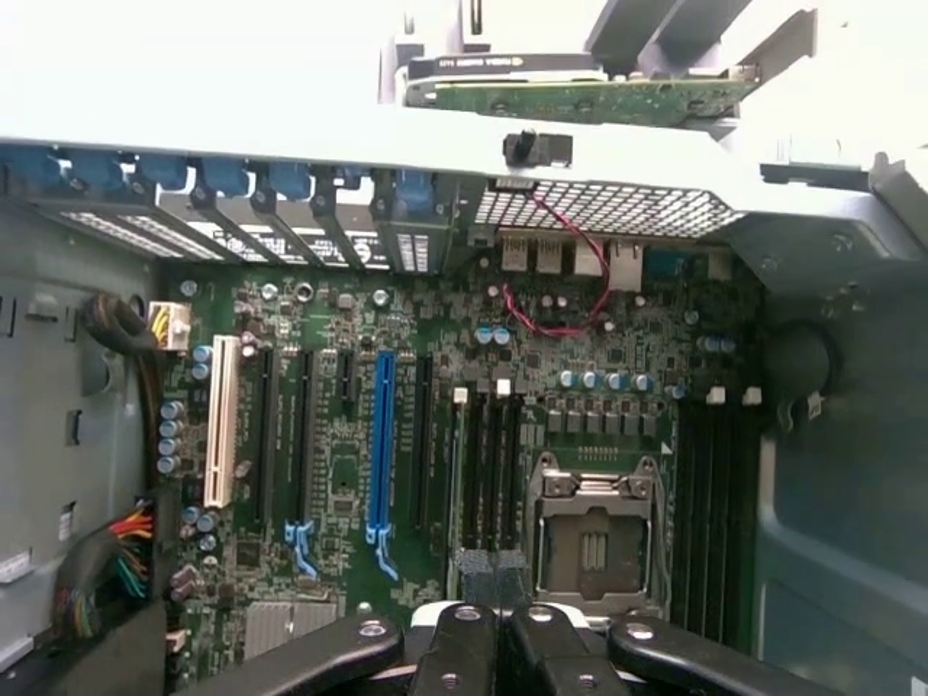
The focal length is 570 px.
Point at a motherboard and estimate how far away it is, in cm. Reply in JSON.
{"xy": [382, 448], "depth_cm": 29.9}
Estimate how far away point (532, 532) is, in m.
0.31
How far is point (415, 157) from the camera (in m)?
0.16
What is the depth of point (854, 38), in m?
0.22
